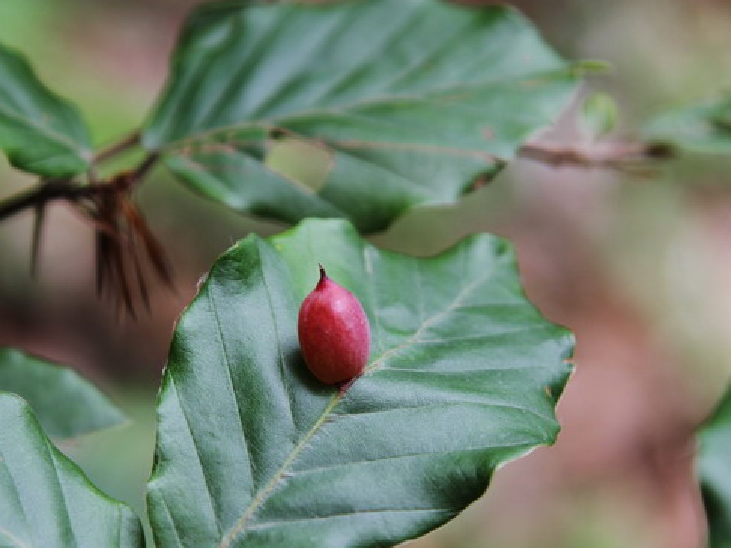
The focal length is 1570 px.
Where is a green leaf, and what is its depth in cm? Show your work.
Pixel: (354, 100)
Edges: (152, 118), (573, 85)
Size in the image = √((573 − 152)² + (118 − 85)²) = 422 px
Actual size ≈ 4.6 cm
Distance from the camera = focal length × actual size ÷ size in the image = 1570 × 4.6 ÷ 422 = 17.1 cm
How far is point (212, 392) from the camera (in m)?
0.133
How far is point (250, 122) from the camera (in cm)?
16.9
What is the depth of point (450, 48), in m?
0.175
